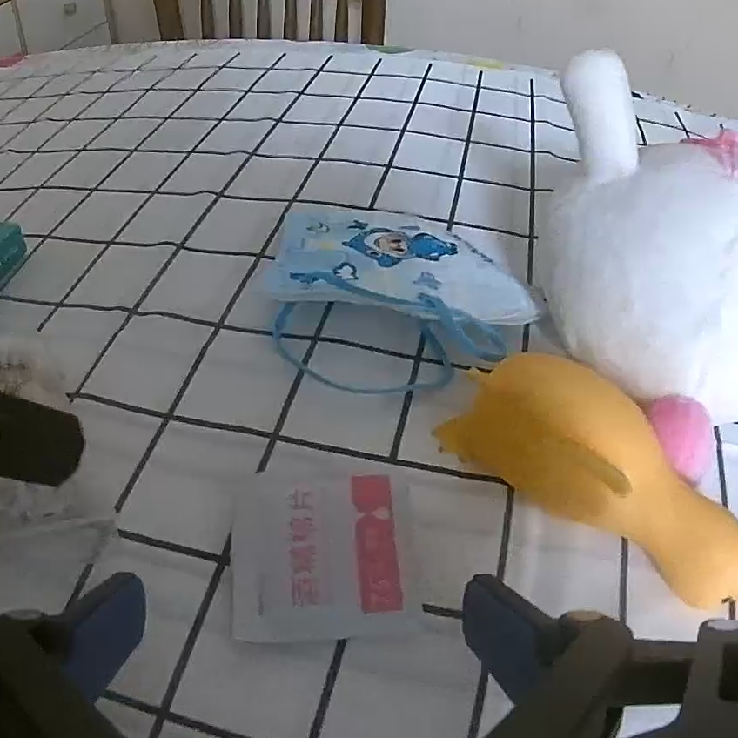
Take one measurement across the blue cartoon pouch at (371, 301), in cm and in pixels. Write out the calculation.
Real size ≈ 9.8 cm
Endpoints: (267, 290), (533, 320)
Size in the image = √((533 − 267)² + (320 − 290)²) = 268 px
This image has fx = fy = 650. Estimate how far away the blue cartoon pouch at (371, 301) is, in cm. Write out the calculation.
Distance from the camera = focal length × real size ÷ size in the image = 650 × 9.8 ÷ 268 = 23.8 cm
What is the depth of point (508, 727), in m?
0.064
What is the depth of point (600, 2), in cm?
85.5
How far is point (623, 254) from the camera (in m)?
0.172
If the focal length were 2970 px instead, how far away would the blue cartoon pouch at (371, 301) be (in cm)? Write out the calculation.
Distance from the camera = focal length × real size ÷ size in the image = 2970 × 9.8 ÷ 268 = 108.6 cm
